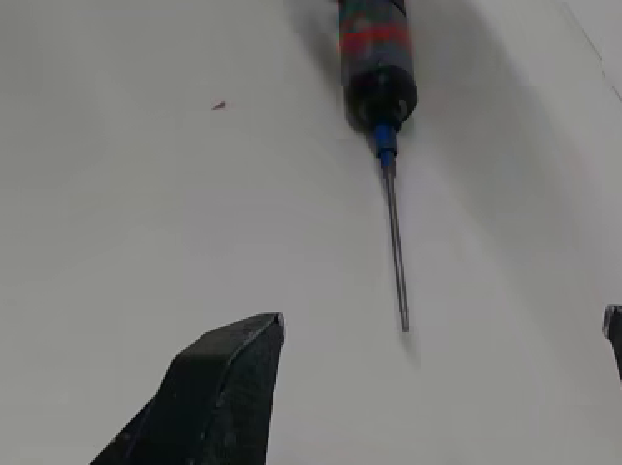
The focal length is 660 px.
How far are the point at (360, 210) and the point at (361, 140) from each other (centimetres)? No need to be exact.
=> 4
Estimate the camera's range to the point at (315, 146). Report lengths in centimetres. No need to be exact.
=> 32
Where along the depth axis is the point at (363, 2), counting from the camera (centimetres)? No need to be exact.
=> 31
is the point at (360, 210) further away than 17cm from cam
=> yep
